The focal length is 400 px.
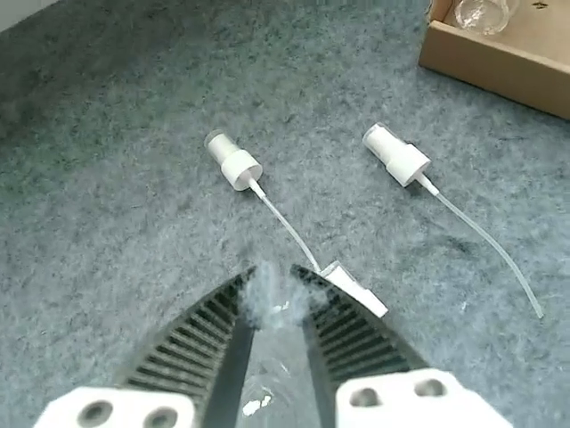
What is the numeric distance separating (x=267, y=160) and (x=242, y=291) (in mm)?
173

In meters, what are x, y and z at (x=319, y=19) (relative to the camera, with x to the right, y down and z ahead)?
(0.027, -0.149, 0.311)

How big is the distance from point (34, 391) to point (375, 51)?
12.77 inches

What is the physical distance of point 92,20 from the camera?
33.7 cm

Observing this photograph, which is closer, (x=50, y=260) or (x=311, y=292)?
(x=311, y=292)

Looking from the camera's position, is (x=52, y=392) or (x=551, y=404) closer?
(x=551, y=404)

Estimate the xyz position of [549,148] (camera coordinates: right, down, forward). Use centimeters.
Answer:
(17.0, -4.1, 25.8)

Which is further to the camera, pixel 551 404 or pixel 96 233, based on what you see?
pixel 96 233

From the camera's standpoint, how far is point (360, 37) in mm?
301

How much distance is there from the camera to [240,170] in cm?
25.6

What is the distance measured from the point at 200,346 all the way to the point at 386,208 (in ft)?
0.62

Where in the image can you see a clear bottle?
[266, 357]

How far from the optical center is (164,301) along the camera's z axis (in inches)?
10.17

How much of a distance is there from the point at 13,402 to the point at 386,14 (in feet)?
1.21

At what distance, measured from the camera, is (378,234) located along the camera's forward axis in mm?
255

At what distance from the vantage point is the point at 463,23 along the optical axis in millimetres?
292

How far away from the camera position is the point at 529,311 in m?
0.23

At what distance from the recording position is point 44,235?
28.3cm
